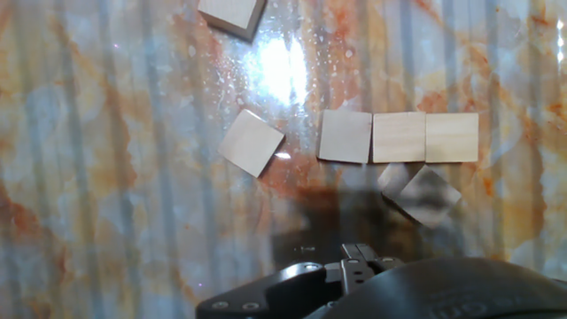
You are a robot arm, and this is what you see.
Operator: Seen from the camera, which is farther off, pixel column 335, row 148 or pixel column 131, row 253?
Robot: Pixel column 131, row 253
Operator: Determine whether pixel column 52, row 149 is located at a distance greater than 30cm from the camera.
Robot: Yes
Operator: In the actual world, pixel column 314, row 167 is how far from pixel column 131, row 253?
Robot: 22.5cm
Operator: quick q: pixel column 314, row 167 under 70cm from the cam?
Robot: Yes
